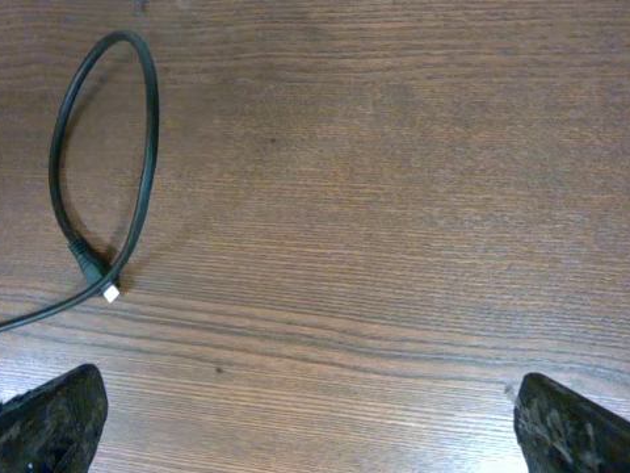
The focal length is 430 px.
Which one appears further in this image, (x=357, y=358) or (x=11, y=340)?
(x=11, y=340)

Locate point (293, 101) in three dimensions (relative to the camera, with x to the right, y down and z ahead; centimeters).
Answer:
(-1.3, -8.0, 25.4)

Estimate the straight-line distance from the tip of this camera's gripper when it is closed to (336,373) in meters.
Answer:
0.160

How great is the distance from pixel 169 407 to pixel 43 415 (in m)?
0.209

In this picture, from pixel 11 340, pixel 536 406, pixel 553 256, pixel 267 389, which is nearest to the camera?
pixel 536 406

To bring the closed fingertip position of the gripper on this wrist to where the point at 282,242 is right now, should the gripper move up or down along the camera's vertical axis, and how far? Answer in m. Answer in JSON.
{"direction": "up", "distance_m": 0.031}

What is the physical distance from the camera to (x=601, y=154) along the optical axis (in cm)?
22.9

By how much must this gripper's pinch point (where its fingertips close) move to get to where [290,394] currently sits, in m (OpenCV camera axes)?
(-0.014, 0.059, 0.157)

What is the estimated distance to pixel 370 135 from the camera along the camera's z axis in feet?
0.811

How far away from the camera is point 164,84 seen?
0.267 m

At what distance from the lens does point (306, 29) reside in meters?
0.254

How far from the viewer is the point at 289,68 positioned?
255 millimetres

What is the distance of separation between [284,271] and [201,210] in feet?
0.208

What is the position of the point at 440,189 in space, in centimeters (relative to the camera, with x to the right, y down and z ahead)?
(7.1, -2.6, 24.1)

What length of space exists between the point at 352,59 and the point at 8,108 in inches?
9.09

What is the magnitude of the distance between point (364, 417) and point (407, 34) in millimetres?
222

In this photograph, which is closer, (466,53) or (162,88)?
(466,53)

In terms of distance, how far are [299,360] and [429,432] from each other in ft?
0.275

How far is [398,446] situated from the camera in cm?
24.3

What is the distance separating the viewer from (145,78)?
0.267 metres

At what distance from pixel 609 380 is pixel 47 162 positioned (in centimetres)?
36.0

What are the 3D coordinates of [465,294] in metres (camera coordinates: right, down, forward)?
(0.084, 0.033, 0.238)

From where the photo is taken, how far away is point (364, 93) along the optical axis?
9.76 inches

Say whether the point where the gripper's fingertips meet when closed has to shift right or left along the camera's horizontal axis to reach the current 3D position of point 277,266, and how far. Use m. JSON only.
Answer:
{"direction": "left", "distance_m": 0.022}

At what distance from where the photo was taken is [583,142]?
0.230 metres

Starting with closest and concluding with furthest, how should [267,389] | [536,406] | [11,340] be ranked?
[536,406] → [267,389] → [11,340]

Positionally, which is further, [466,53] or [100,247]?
[100,247]
